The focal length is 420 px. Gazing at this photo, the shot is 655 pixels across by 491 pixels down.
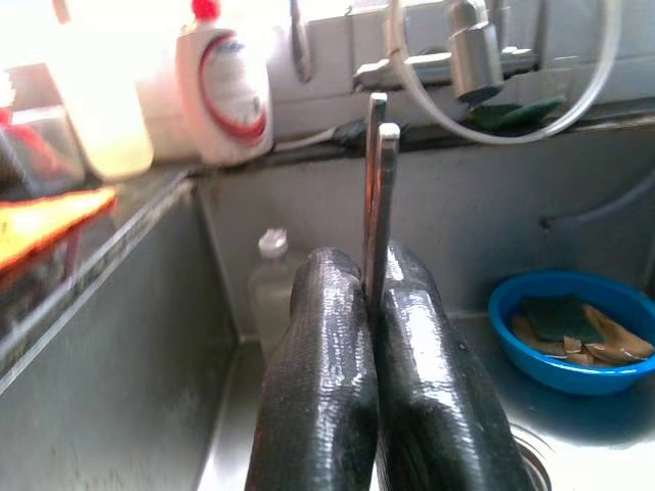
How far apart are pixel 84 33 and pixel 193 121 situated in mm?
129

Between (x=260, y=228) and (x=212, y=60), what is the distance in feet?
0.56

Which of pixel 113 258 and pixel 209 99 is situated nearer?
pixel 113 258

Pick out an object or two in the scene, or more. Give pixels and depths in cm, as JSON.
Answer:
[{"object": "thin flat metal utensil", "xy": [376, 194], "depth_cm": 6.5}]

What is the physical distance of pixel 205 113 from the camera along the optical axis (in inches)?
15.42

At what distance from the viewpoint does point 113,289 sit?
0.26 meters

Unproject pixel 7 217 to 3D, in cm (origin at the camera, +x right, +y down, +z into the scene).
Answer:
(-24.9, -2.1, 31.3)

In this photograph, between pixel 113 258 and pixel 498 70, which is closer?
pixel 498 70

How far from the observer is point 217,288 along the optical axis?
0.44 meters

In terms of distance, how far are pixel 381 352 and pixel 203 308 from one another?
0.36 m

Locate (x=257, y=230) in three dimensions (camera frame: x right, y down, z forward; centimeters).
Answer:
(-7.9, -1.5, 44.2)

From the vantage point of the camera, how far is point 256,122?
0.41 m

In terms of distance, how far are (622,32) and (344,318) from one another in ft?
1.67

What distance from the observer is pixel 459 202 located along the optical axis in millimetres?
435

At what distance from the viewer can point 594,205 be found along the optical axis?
0.44 metres

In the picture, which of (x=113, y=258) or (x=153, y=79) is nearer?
(x=113, y=258)

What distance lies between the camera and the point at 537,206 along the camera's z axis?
1.439ft

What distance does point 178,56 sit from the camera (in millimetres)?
377
